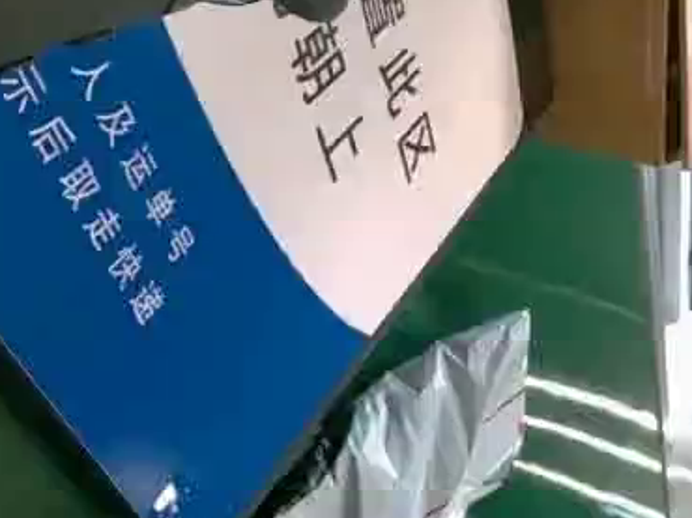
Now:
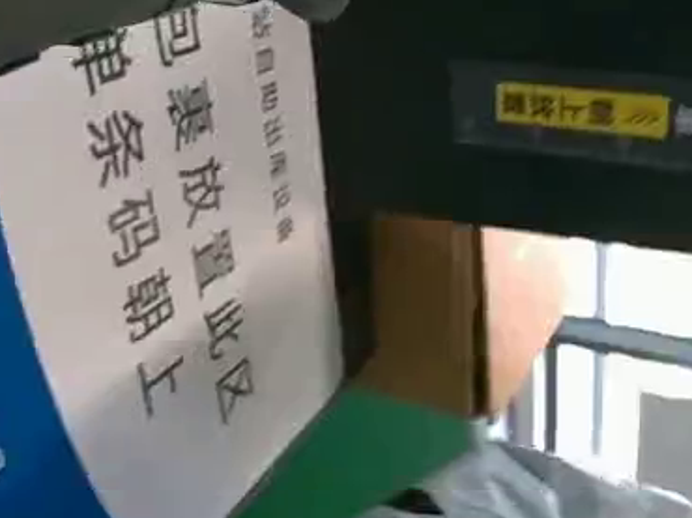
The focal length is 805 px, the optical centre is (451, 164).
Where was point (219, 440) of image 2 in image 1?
[407, 199]
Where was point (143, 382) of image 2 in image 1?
[323, 145]
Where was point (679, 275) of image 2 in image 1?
out of view
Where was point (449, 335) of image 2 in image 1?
[639, 76]
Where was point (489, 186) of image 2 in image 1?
out of view
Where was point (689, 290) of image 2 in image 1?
out of view
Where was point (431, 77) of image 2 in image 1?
out of view
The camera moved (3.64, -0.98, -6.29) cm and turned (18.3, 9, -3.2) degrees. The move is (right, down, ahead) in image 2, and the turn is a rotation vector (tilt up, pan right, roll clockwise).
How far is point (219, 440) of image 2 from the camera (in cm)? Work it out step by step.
Same point in image 1: (407, 199)
Lens distortion: small
Without the rotation = (407, 199) rotated by (-18.3, -9, 3.2) degrees = (260, 467)
Shift in x = 260 - 219 = 41 px
Pixels from centre = 260 - 451 = -191 px
Depth = (focal length * move right - pixels from centre * move ahead) / shift = (805 * 3.64 - (-191) * (-6.29)) / 41 = (2930.2 - 1201.39) / 41 = 1728.81 / 41 = 42.2 cm
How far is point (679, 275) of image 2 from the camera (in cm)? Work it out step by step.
Same point in image 1: out of view, so can't triangulate
Depth by eye ~ 242.3 cm
